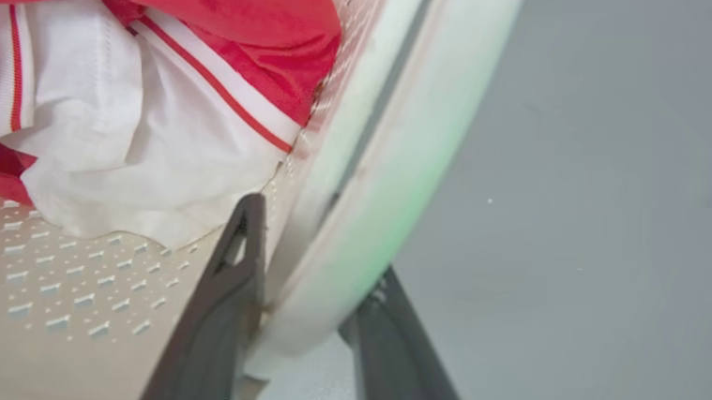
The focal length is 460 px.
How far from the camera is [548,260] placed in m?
0.329

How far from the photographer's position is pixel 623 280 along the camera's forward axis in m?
0.337

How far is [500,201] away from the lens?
1.118 ft

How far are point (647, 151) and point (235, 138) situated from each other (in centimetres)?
29.9

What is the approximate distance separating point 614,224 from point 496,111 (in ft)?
0.384

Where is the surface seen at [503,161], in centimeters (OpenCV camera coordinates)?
(10.2, -2.8, 34.0)

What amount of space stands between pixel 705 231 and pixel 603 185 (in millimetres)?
82

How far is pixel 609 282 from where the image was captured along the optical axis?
0.333 m

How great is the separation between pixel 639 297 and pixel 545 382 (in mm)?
98

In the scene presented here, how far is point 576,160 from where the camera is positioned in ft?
1.132

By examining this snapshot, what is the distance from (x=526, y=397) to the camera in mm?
278

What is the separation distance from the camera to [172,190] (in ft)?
0.624

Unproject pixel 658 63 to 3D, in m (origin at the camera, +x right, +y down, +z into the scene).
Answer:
(0.209, -0.096, 0.342)

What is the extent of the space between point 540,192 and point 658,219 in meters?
0.086

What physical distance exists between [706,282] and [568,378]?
0.440ft

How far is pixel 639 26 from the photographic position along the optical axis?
337 mm

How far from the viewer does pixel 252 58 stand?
194 mm

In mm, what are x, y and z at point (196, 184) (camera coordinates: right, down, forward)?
(-70, -7, 193)
